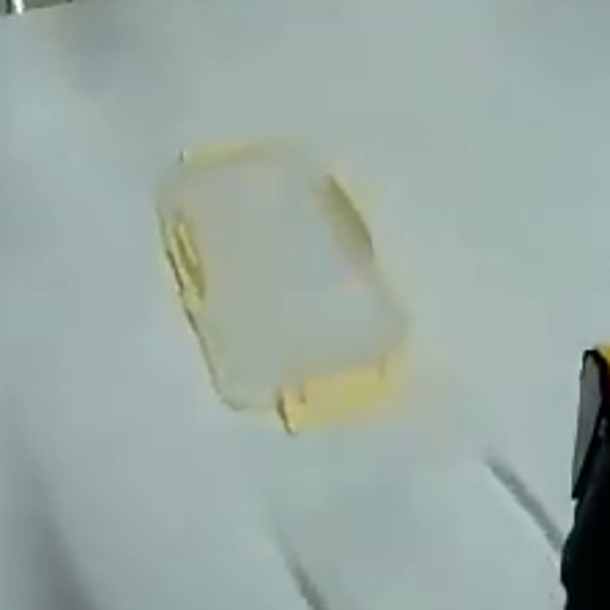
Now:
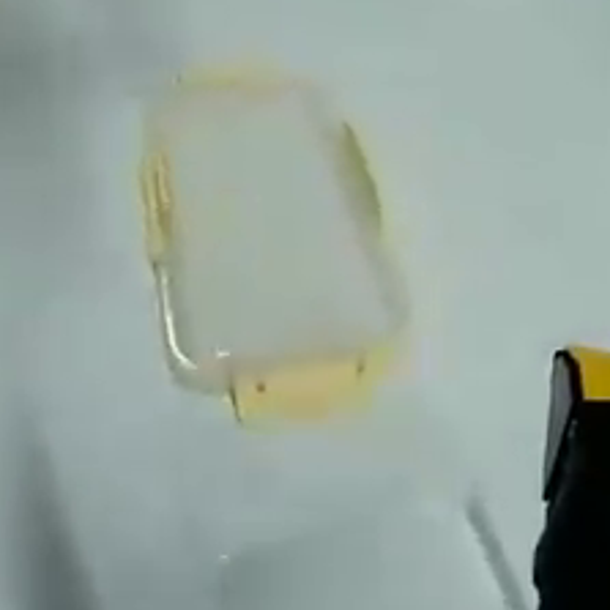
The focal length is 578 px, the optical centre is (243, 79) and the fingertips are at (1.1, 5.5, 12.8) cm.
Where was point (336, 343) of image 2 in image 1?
[356, 355]
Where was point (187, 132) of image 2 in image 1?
[198, 201]
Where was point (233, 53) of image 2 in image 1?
[221, 131]
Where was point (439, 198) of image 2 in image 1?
[421, 224]
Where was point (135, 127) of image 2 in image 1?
[148, 204]
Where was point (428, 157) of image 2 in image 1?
[405, 192]
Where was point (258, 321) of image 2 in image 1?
[285, 348]
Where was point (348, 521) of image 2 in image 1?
[392, 493]
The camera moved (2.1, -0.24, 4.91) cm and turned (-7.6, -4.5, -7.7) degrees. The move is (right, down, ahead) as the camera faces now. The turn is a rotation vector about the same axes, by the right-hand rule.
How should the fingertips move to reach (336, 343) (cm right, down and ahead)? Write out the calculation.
Match in image 1: (356, 355)
Lens distortion: too large to triangulate
Estimated depth ≈ 22.8 cm
Right of the camera ≈ 4.0 cm
Down from the camera ≈ 11.3 cm
From the fingertips = (right, down, depth) - fingertips = (4.0, 11.3, 22.8) - (1.1, 5.5, 12.8) = (2.9, 5.8, 10.0) cm
Between the fingers? no
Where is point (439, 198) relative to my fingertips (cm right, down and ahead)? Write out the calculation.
Match in image 1: (421, 224)
Lens distortion: too large to triangulate
Estimated depth ≈ 29.4 cm
Right of the camera ≈ 10.5 cm
Down from the camera ≈ 6.4 cm
From the fingertips = (right, down, depth) - fingertips = (10.5, 6.4, 29.4) - (1.1, 5.5, 12.8) = (9.4, 0.9, 16.6) cm
Between the fingers? no
